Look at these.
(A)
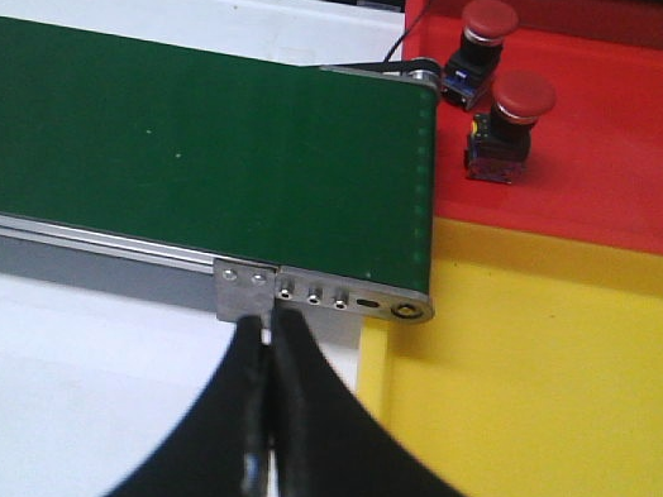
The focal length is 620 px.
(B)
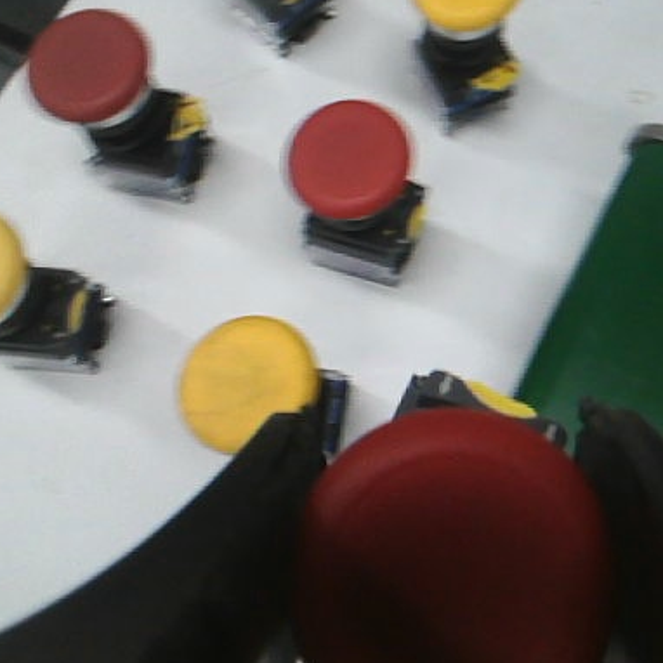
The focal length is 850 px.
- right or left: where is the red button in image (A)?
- right
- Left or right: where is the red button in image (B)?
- left
